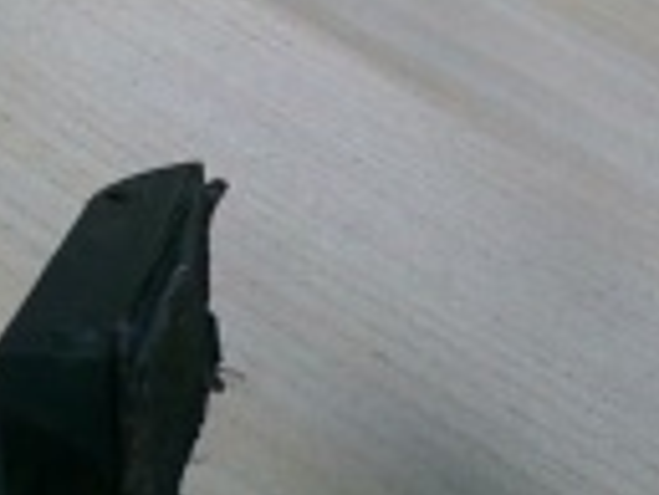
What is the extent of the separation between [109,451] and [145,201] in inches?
1.04

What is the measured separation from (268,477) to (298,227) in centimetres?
3.4

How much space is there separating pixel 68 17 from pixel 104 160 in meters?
0.03

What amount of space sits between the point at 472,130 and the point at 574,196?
0.02 meters

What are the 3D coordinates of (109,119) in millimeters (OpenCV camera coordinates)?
(-31, -18, 158)

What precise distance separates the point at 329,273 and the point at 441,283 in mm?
15

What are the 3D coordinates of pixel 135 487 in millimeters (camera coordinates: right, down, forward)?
(-13, 16, 75)

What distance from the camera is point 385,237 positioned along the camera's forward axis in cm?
15.1

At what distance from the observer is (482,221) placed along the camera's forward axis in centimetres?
15.2

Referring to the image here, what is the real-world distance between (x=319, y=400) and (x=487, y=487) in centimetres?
2.3

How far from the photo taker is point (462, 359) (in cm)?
14.3

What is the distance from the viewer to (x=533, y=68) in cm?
16.2

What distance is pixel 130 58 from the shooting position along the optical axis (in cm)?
16.2

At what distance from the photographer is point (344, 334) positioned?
5.69 inches

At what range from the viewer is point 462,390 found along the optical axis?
0.14 metres

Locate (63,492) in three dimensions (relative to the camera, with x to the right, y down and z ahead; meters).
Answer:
(-0.017, 0.016, 0.073)

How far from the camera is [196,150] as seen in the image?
0.512 ft

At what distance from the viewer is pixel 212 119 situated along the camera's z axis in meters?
0.16
